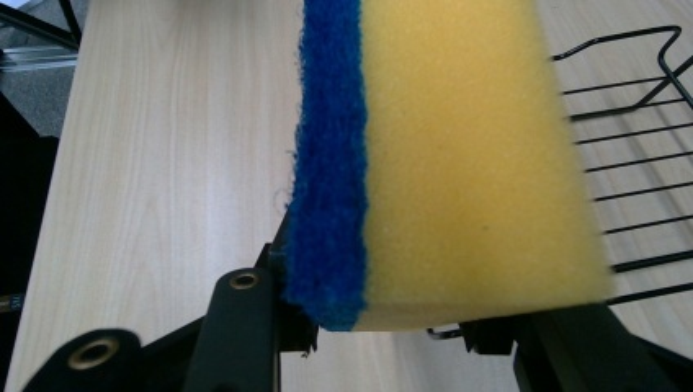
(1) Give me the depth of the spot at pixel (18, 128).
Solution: 459mm
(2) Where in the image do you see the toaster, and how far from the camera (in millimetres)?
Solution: This image doesn't seem to have a toaster in it.
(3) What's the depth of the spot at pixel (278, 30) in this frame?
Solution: 298mm
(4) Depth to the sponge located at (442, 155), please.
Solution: 58mm
